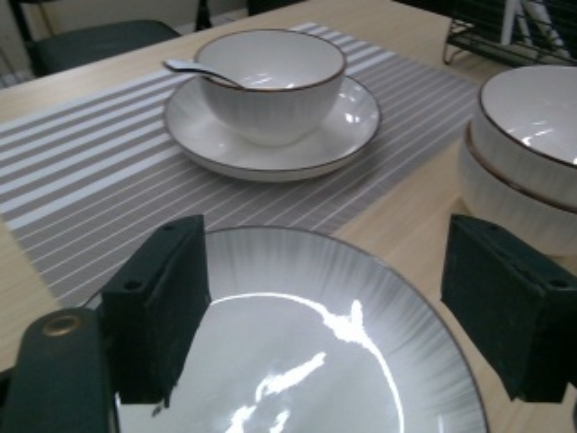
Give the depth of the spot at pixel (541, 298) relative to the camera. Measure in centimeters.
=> Approximately 6.7 centimeters
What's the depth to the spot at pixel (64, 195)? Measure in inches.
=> Approximately 11.6 inches
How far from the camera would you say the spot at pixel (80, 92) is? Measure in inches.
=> Approximately 16.0 inches
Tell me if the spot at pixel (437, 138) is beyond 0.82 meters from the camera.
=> No
